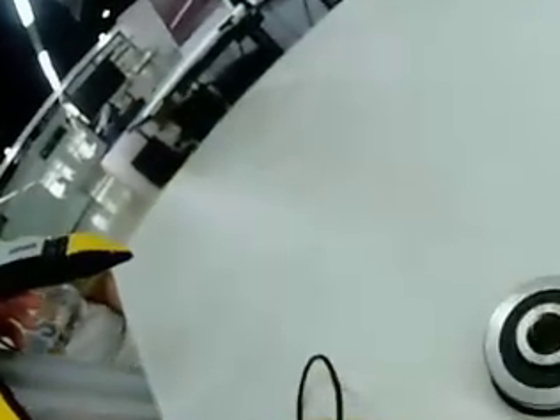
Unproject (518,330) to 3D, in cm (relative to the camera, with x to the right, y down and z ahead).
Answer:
(6.9, 3.5, 8.9)

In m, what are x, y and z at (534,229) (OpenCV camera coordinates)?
(0.101, 0.006, 0.125)

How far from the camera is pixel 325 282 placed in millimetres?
191

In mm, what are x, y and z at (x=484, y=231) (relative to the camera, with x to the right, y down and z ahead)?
(87, 8, 143)

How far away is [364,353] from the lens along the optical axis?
0.147 m

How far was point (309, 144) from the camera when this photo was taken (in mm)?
311

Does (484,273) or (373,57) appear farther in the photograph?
(373,57)

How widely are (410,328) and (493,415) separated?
0.052 m

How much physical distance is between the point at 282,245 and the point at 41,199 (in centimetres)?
524.1

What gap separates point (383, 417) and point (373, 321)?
44 mm

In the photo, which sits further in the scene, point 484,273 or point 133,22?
point 133,22

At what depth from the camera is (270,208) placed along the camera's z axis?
0.283 m

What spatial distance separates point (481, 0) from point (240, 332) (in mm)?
361

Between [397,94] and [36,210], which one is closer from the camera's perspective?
[397,94]

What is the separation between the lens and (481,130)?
0.598 feet

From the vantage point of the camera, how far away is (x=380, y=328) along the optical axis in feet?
0.491

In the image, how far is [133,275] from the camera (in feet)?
1.370

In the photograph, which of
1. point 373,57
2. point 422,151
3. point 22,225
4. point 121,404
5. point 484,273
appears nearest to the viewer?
point 484,273

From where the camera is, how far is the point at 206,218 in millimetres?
360

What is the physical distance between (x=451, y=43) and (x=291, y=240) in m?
0.210

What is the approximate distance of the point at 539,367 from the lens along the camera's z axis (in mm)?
78

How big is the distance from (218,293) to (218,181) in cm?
17.1

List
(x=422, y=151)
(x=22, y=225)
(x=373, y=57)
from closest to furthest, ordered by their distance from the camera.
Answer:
(x=422, y=151) < (x=373, y=57) < (x=22, y=225)
